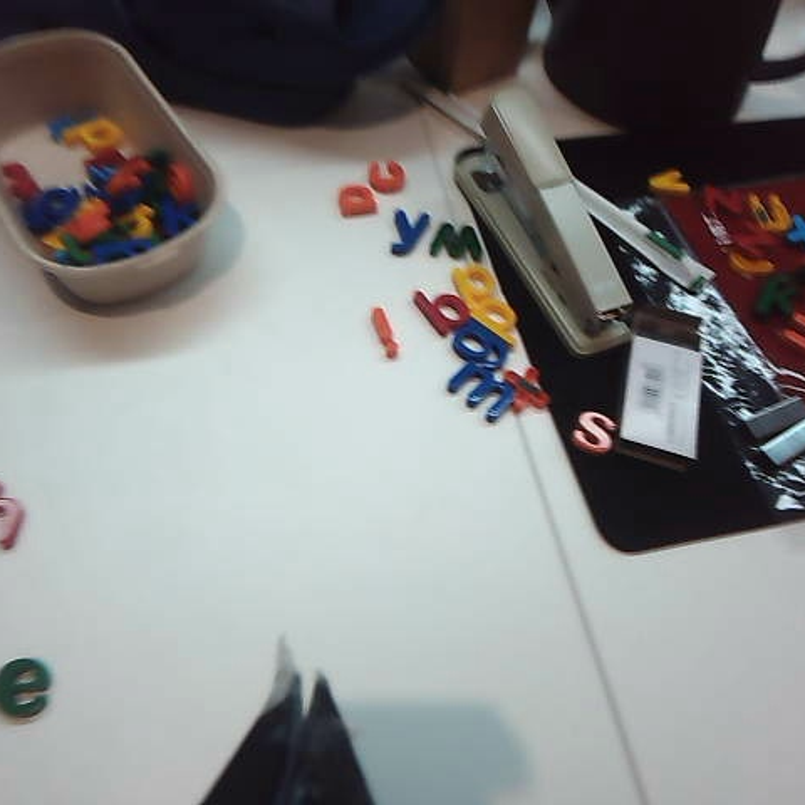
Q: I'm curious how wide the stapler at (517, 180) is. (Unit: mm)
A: 56 millimeters
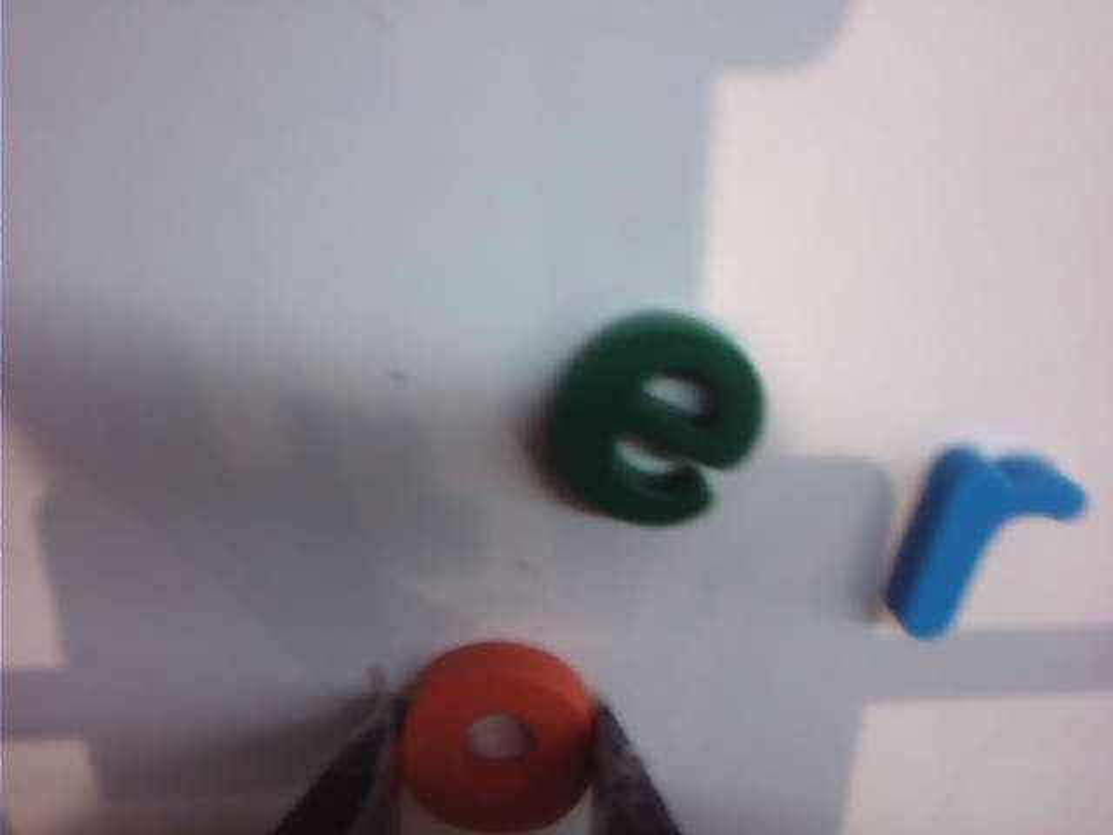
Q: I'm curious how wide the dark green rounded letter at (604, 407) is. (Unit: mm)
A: 19 millimeters
